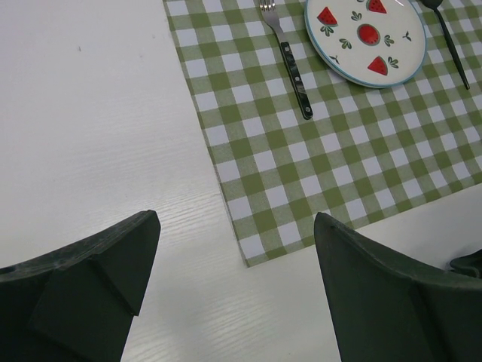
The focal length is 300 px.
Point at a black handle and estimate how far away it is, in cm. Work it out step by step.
Pixel: (303, 102)
Opposite edges: (283, 41), (309, 118)
Size in the image = √((309 - 283)² + (118 - 41)²) = 81 px
Real size ≈ 11.8 cm
Depth = focal length · real size / size in the image = 300 · 11.8 / 81 = 43.7 cm
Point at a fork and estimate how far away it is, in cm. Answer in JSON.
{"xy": [287, 53], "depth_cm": 41.2}
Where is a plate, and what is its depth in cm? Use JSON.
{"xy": [372, 41], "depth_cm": 45.5}
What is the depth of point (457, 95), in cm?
47.9
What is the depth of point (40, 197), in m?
0.31
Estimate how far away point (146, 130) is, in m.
0.35
